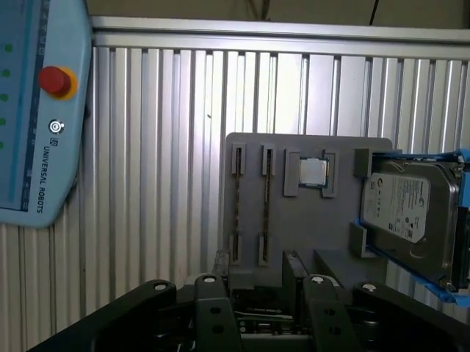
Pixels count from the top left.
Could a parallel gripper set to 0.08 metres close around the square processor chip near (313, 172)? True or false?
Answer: True.
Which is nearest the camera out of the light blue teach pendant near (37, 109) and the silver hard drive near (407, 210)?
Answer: The silver hard drive is closer.
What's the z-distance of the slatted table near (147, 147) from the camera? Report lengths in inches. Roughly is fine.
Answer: Around 14 inches.
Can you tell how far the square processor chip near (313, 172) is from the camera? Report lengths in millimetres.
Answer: Close to 351 millimetres.
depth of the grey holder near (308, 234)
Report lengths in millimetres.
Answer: Looks like 367 millimetres.
